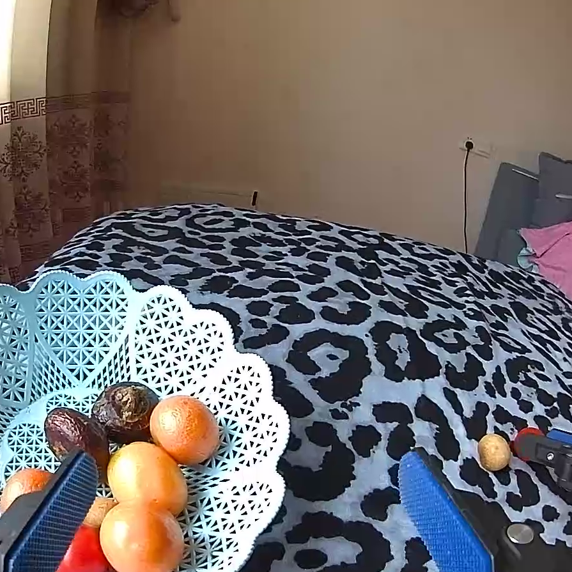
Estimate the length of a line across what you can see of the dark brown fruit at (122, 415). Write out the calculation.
Physical size ≈ 3.5 cm
Opposite edges: (117, 442), (129, 382)
Size in the image = √((129 − 117)² + (442 − 382)²) = 61 px
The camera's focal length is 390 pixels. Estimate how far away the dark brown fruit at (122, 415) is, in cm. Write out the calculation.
Depth = focal length × physical size / size in the image = 390 × 3.5 / 61 = 22.4 cm
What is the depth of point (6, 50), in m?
0.540
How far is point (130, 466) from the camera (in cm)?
18.1
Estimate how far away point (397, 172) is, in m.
1.520
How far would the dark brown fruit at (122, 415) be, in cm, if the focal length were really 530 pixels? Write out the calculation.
Depth = focal length × physical size / size in the image = 530 × 3.5 / 61 = 30.4 cm
